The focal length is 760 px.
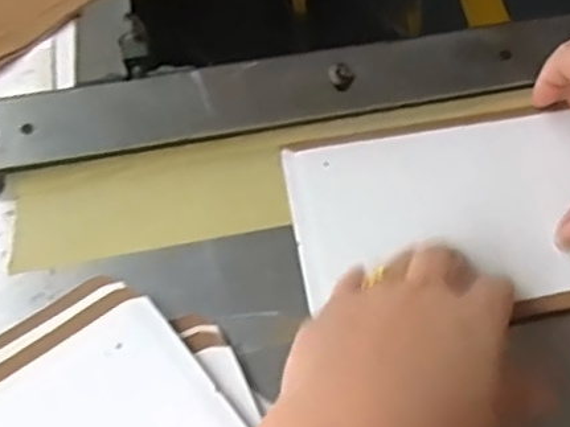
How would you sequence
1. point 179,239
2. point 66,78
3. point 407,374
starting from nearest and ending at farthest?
point 407,374 → point 179,239 → point 66,78

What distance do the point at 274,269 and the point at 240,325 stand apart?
0.034m

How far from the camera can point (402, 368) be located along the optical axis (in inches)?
9.25

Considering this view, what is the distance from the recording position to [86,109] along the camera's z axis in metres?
0.414

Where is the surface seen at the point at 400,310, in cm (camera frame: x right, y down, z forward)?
(4.0, 3.3, 25.7)

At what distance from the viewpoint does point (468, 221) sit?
372 mm

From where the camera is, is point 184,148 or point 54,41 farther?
point 54,41

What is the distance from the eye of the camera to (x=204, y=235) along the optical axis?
0.382 meters

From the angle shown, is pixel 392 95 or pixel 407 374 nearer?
pixel 407 374

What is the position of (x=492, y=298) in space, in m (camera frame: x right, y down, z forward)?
(0.081, 0.033, 0.284)

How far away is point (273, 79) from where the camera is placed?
0.410 metres

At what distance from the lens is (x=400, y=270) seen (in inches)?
11.67

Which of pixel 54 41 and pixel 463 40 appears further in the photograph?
pixel 54 41

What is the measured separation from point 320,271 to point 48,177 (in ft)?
0.491

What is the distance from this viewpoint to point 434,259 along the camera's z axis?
0.300 m

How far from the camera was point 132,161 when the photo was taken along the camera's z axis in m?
0.410

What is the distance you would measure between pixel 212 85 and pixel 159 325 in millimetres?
135

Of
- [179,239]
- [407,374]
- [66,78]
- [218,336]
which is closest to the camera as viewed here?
[407,374]

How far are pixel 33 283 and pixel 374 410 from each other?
0.216 metres

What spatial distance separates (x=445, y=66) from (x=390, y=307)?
194mm

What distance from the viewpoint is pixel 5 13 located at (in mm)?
637

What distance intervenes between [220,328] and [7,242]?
12.1cm

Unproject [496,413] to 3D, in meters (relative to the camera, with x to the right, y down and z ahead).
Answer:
(0.072, 0.068, 0.245)
